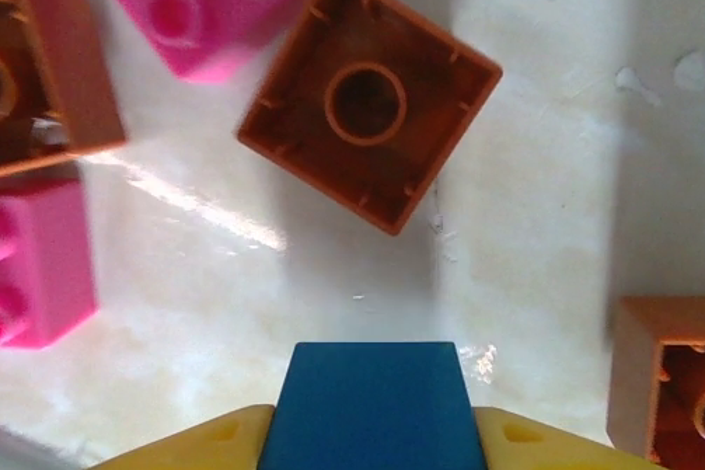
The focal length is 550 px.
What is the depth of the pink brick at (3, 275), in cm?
10.7
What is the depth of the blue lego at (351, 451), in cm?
7.8
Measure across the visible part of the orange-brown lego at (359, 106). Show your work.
Real size ≈ 3.1 cm
Endpoints: (310, 184), (418, 14)
Apparent size = sqrt((418 - 310)^2 + (184 - 14)^2) = 201 px
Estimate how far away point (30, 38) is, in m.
0.097
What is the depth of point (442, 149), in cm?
9.0
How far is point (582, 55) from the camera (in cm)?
10.4
